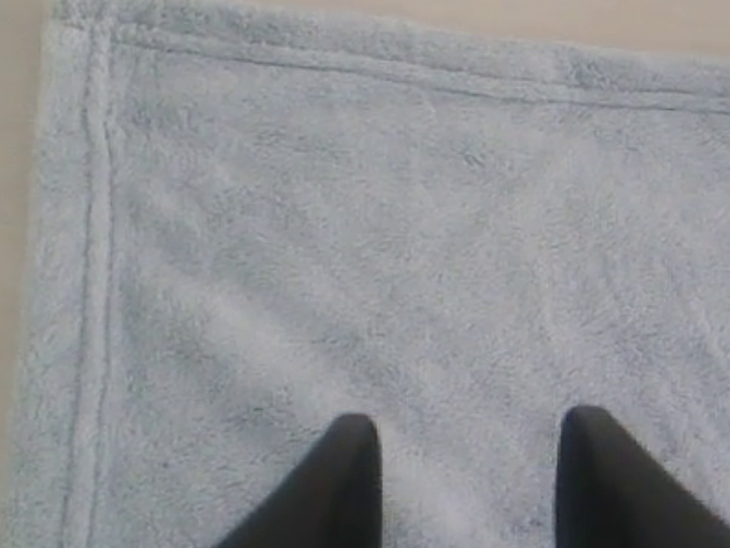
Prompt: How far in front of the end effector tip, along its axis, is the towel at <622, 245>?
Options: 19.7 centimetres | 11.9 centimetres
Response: 19.7 centimetres

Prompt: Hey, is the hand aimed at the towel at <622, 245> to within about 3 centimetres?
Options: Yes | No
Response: No

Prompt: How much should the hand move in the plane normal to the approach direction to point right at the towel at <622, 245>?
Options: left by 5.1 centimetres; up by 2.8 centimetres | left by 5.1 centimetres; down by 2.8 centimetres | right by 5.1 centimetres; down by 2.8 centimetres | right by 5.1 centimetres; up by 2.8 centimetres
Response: right by 5.1 centimetres; down by 2.8 centimetres

